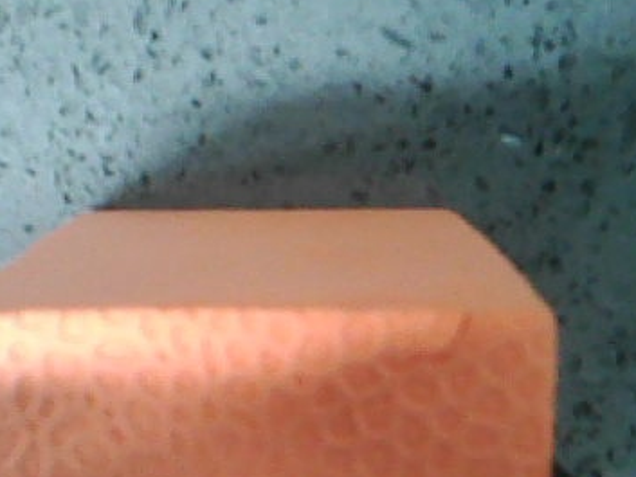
(1) How far from the camera would you say the cube at (247, 452) is (cm)?
Solution: 8.5
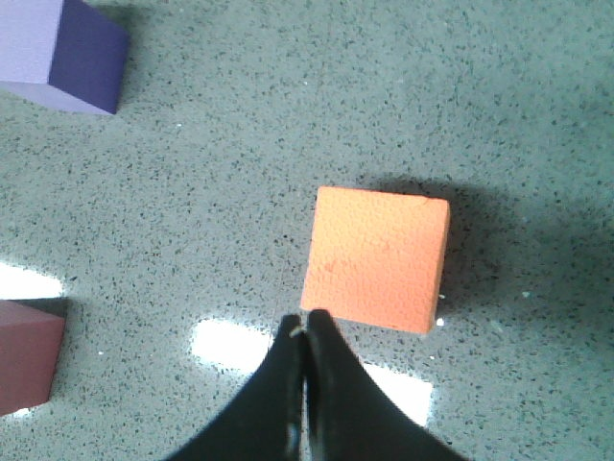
(2) How far from the camera would you say pixel (227, 253) is (cm)?
Solution: 30.4
